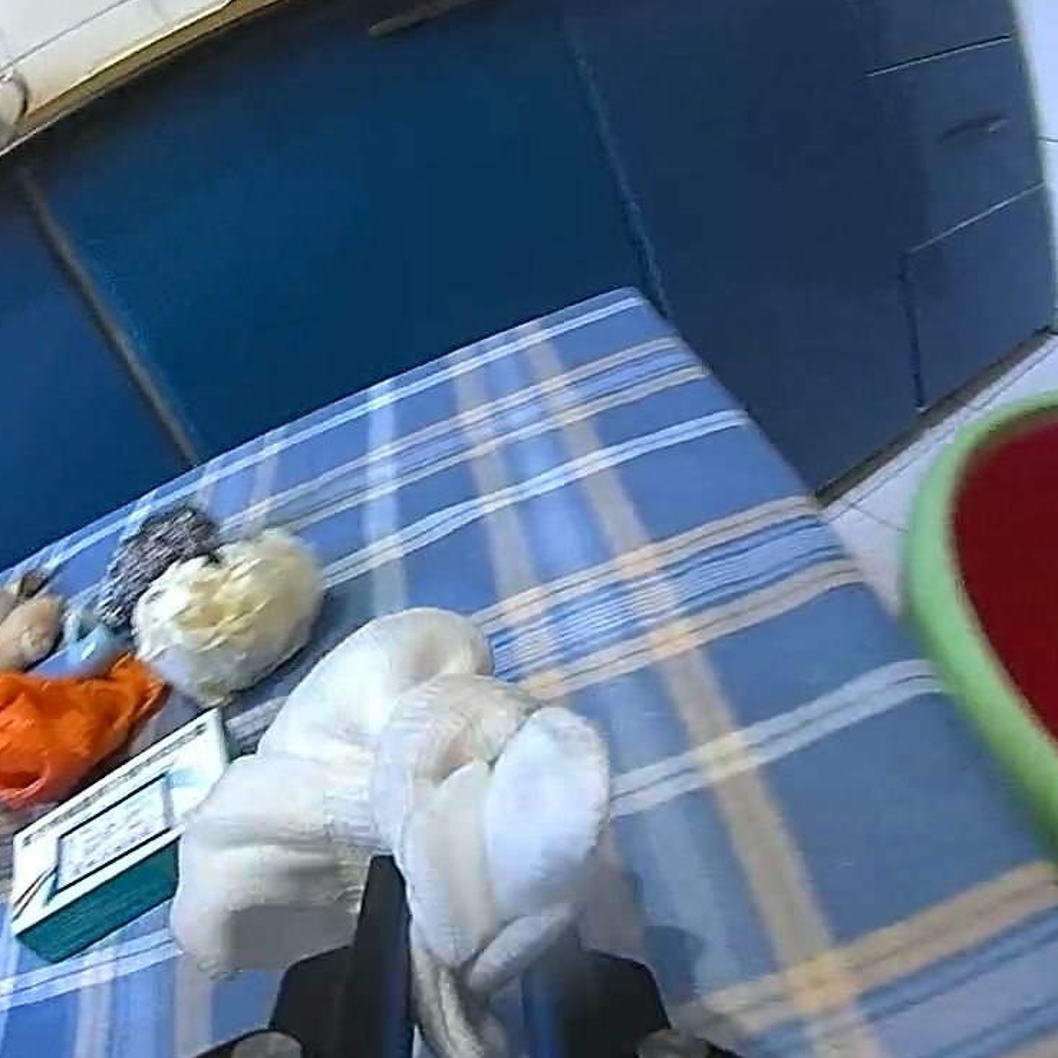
**Question:** The white tissue wad located at (221, 619) length? Roughly is fine.
**Answer:** Around 7 cm.

**Question:** Is the width of the white tissue wad located at (221, 619) above 3 cm?
**Answer:** Yes.

**Question:** How far does the camera sit from the orange bag? Roughly is fine.
**Answer:** Around 27 cm.

